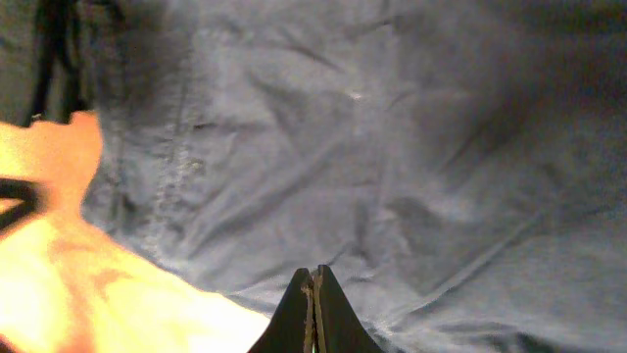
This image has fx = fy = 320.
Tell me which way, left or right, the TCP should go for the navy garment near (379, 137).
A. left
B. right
B
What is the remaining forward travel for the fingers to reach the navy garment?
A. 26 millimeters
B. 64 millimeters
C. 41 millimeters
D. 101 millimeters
D
